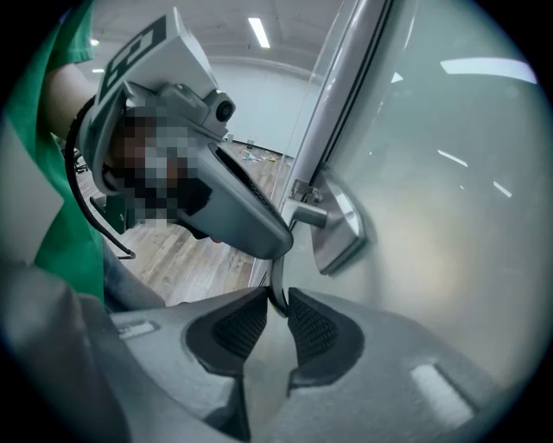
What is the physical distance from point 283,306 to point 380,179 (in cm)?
12.8

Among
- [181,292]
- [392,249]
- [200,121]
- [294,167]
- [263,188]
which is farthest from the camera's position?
[263,188]

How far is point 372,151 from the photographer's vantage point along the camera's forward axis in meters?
0.104

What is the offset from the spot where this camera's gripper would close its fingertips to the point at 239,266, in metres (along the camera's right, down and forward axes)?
(-0.363, 0.385, 1.078)

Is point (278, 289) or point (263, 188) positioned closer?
point (278, 289)

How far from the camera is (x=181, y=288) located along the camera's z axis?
891mm

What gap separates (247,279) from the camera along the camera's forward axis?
112.0 centimetres

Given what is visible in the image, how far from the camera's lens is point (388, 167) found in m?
0.085

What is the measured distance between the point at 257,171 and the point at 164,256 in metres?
2.285

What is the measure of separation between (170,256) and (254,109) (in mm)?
4357

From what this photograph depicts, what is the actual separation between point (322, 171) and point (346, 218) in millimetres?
117

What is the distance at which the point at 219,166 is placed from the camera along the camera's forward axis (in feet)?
0.277

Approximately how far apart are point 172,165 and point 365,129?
0.621ft

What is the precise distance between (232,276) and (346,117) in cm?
126.5

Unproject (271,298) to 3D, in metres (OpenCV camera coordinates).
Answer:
(-0.005, 0.052, 0.081)

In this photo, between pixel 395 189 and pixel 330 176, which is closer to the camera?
pixel 395 189

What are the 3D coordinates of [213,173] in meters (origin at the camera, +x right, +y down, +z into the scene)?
(-0.042, -0.031, 0.077)

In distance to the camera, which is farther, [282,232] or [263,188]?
[263,188]

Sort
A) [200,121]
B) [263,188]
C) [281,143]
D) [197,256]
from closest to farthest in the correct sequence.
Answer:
[200,121] < [197,256] < [263,188] < [281,143]

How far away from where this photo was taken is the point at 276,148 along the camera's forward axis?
3.992m

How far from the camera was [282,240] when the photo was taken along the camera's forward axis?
0.098m

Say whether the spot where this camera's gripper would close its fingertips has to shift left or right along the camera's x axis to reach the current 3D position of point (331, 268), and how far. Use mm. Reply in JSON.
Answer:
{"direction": "right", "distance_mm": 60}

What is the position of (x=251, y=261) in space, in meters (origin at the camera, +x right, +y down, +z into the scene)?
(-0.273, 0.404, 1.253)

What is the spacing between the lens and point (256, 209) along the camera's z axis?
0.090 metres

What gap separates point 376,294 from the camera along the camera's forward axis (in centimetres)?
7.1

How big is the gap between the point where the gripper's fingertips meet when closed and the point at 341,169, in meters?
0.163

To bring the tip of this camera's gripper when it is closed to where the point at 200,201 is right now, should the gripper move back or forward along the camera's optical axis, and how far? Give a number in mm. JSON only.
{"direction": "back", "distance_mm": 28}
